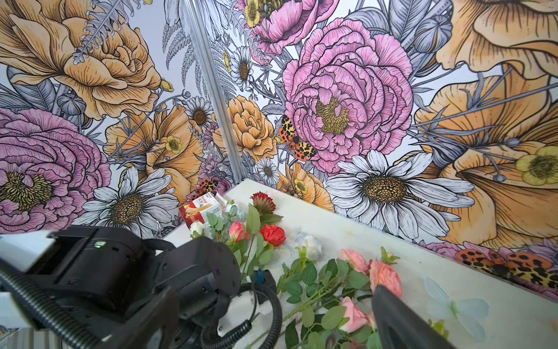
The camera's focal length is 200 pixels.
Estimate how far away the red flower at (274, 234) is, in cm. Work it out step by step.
Real size: about 7.1 cm
Opposite edges: (263, 228), (284, 241)
Size in pixels = sqrt((284 - 263)^2 + (241 - 228)^2) = 25 px
Depth = focal length * real size / size in pixels = 200 * 7.1 / 25 = 56.8 cm
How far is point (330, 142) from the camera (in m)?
0.564
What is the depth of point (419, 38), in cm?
34.6
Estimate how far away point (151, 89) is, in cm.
60.5
